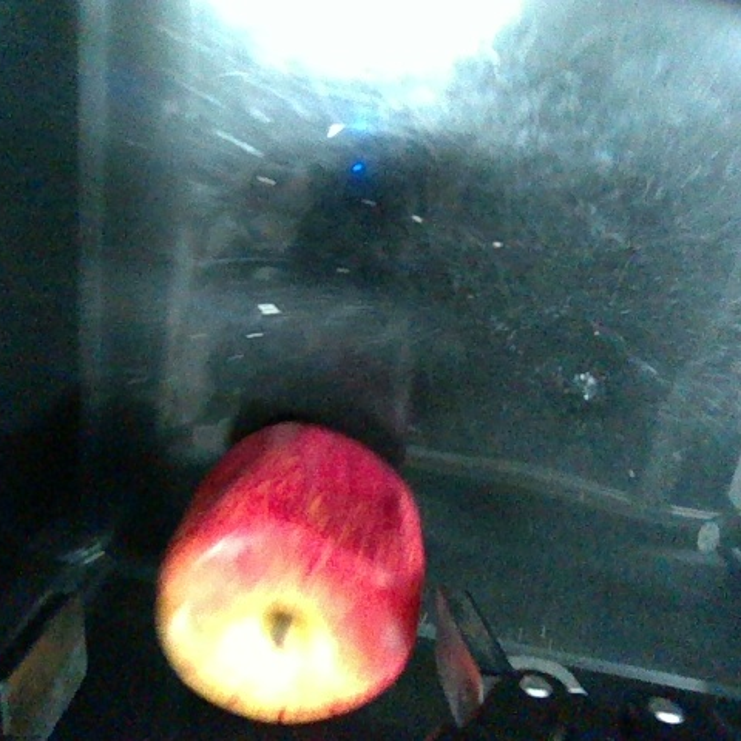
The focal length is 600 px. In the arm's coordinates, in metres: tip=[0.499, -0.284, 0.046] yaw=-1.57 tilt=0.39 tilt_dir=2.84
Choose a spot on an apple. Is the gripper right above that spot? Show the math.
Apple: at (292, 575)
Where the gripper would land: (263, 603)
Offset right in the picture ≈ 0.011 m
Offset up in the picture ≈ 0.027 m
Picture right, in the arm's axes = (cos(yaw), sin(yaw)) = (cos(-1.57), sin(-1.57)) = (0.001, -1.000)
Picture up, in the arm's axes = (-sin(yaw), cos(yaw)) = (1.000, 0.001)
Move = offset right * picture right + offset up * picture up = 0.011 * (0.001, -1.000) + 0.027 * (1.000, 0.001) = (0.027, -0.011) m
Target = tip + move = (0.499, -0.284) + (0.027, -0.011) = (0.526, -0.295) m
Length of the move = sqrt(0.027^2 + (-0.011)^2) = 0.029 m
Lined up (within 0.02 m)? 0.029 >= 0.02, so no
